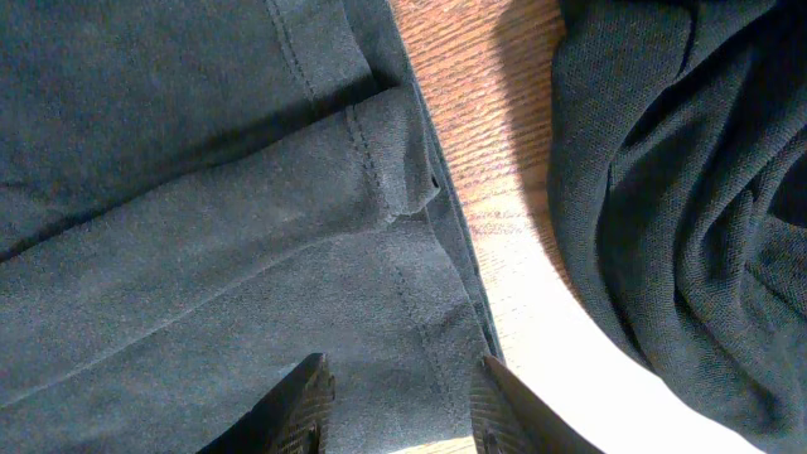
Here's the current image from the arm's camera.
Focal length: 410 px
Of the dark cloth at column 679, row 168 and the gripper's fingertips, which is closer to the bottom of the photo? the gripper's fingertips
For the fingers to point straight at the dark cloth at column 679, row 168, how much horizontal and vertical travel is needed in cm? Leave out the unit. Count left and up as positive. -8.7, 3.5
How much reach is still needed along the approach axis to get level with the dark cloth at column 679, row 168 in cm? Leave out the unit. 5.1
